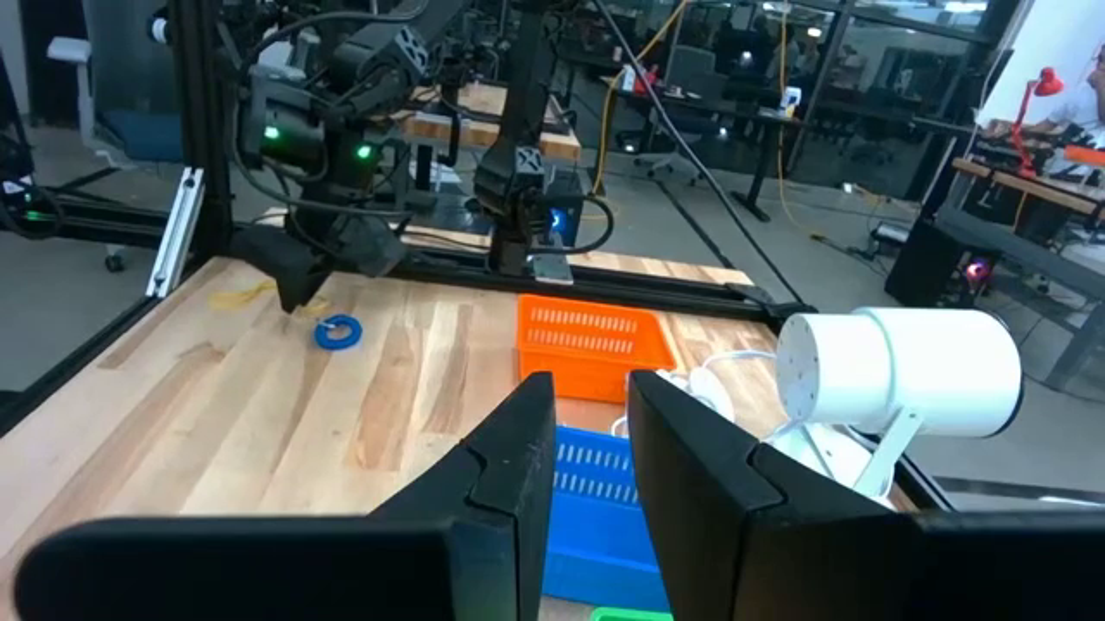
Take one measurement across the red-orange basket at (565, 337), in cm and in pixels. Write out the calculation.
Real span ≈ 16.5 cm
Edge pixels: (516, 342), (674, 361)
Span in pixels = sqrt((674 - 516)^2 + (361 - 342)^2) = 159 px
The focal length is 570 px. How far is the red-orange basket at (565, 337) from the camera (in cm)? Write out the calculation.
Distance = focal length * real span / span in pixels = 570 * 16.5 / 159 = 59.2 cm
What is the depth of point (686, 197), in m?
4.287
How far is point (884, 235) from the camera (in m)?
3.885
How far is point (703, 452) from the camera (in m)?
0.072
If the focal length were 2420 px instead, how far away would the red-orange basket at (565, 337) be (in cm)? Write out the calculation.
Distance = focal length * real span / span in pixels = 2420 * 16.5 / 159 = 251.1 cm
